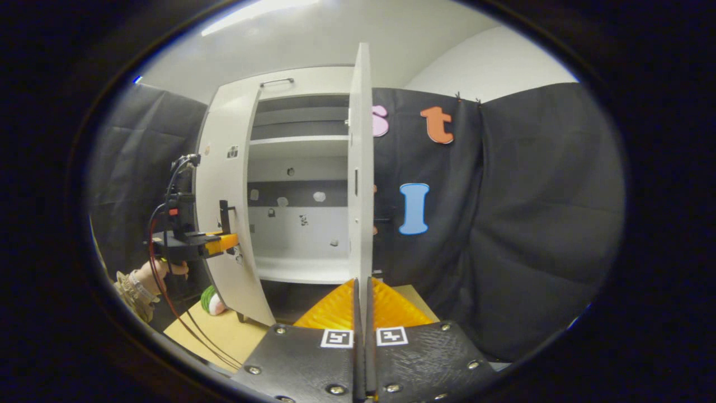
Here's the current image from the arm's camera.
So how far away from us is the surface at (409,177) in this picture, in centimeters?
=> 70 cm
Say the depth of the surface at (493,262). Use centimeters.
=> 53 cm
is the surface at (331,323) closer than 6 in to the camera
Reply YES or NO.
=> YES
